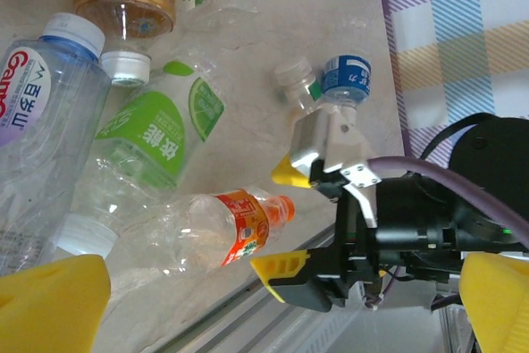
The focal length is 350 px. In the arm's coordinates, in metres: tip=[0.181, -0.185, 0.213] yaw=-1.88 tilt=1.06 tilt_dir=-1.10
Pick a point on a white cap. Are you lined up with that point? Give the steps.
White cap: pixel (72, 27)
Where the gripper would land if it went straight down: (49, 242)
Error right in the picture: about -0.006 m (as if seen from straight overhead; perspective puts the point's pixel right of the landing spot)
Error up in the picture: about 0.122 m
Picture right, in the arm's axes = (cos(yaw), sin(yaw)) = (cos(-1.88), sin(-1.88)) = (-0.304, -0.953)
Picture up, in the arm's axes = (-sin(yaw), cos(yaw)) = (0.953, -0.304)
Move = error right * picture right + error up * picture up = -0.006 * (-0.304, -0.953) + 0.122 * (0.953, -0.304) = (0.118, -0.031) m
New position = tip + move = (0.181, -0.185) + (0.118, -0.031) = (0.299, -0.216) m
Length of the move = sqrt(0.118^2 + (-0.031)^2) = 0.122 m
Lined up (within 0.02 m)? 0.122 >= 0.02, so no
